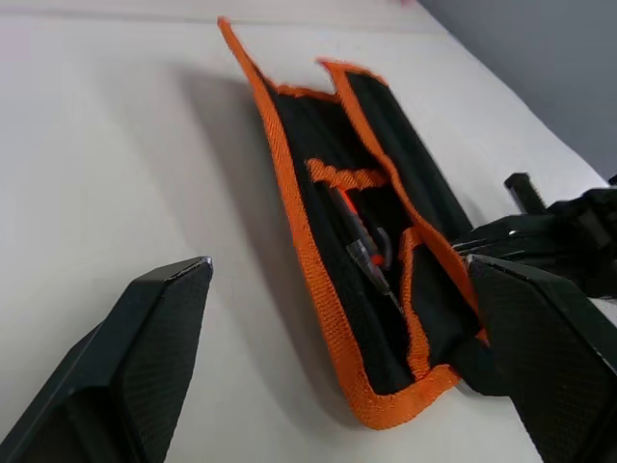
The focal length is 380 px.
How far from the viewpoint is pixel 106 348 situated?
6.0 centimetres

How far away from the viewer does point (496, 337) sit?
87 millimetres

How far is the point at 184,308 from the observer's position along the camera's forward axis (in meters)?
0.082

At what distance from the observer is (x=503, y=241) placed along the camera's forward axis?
0.185 metres

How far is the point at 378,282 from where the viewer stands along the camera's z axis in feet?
0.480

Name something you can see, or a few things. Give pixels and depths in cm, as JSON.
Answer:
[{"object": "slim black tweezers", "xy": [371, 261], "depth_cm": 15.0}]

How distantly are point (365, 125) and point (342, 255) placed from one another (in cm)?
9.2

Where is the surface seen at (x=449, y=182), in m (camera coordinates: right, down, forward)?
(0.092, -0.031, 0.249)

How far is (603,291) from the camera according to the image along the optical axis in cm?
19.6

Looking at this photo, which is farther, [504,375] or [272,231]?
[272,231]

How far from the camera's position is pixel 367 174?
18.8 centimetres

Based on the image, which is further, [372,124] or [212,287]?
[372,124]

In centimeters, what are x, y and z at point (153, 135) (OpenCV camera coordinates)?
(-5.9, -3.6, 14.4)

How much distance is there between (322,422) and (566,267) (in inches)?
6.23

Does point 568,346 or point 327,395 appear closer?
point 568,346

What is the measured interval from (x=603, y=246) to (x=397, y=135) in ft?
0.388

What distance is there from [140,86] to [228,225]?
74mm

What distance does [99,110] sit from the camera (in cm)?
13.8
